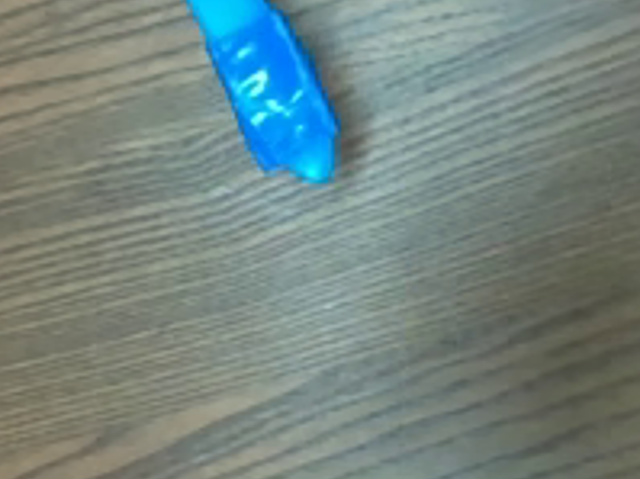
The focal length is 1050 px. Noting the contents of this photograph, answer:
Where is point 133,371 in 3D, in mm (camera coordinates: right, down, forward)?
(-67, 47, 368)

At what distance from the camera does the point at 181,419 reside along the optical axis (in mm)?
368

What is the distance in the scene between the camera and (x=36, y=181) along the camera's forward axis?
1.200 feet

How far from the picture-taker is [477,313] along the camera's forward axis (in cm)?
35.0

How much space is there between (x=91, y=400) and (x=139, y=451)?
0.03m

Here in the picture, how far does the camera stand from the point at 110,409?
37.1 centimetres

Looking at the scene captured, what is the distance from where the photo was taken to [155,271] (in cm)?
36.4

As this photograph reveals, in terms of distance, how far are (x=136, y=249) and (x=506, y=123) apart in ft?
0.43

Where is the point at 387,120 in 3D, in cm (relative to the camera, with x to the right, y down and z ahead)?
(2.2, -3.9, 34.8)

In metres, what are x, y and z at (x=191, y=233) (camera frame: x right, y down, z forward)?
(-0.045, -0.002, 0.360)

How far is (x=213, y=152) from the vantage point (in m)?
0.36

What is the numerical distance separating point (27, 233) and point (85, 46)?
0.224ft

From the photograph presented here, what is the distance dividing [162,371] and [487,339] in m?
0.11

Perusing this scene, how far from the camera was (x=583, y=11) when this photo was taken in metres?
0.34

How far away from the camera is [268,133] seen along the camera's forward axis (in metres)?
0.31

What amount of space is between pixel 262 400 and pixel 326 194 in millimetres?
75

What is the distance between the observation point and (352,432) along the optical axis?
360mm

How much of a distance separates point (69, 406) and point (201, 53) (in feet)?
0.44
